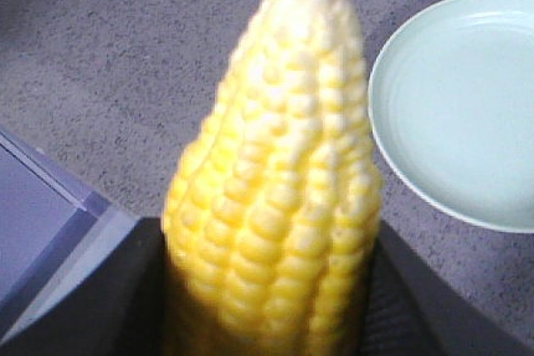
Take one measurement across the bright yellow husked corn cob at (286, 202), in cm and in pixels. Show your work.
Physical size: about 3.7 cm
Opposite edges: (169, 192), (378, 211)
Size in the image = sqrt((378 - 169)^2 + (211 - 192)^2) = 210 px
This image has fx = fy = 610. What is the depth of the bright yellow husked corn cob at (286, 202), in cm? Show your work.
Depth = focal length * physical size / size in the image = 610 * 3.7 / 210 = 10.7 cm
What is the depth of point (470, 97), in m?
0.468
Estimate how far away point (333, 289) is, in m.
0.103
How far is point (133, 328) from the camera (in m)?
0.087
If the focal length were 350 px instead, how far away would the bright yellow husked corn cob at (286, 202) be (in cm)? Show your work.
Depth = focal length * physical size / size in the image = 350 * 3.7 / 210 = 6.2 cm
